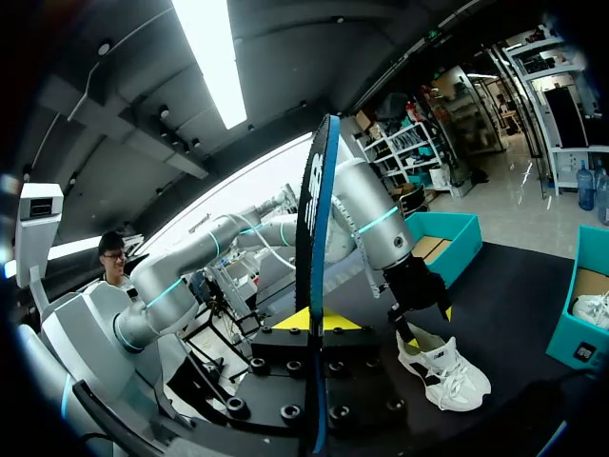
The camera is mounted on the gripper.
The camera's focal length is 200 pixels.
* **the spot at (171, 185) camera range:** 13.3 feet.
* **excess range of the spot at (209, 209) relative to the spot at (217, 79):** 10.6 feet.
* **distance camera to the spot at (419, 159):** 10.8 feet.
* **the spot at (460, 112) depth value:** 11.1 feet.
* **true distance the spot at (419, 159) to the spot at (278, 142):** 10.8 feet.
